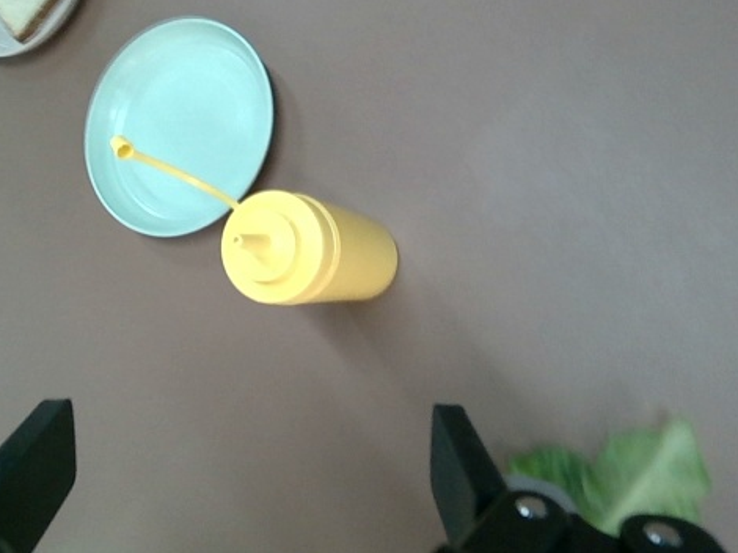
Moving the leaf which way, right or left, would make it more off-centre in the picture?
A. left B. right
B.
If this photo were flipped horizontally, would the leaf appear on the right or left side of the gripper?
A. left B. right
A.
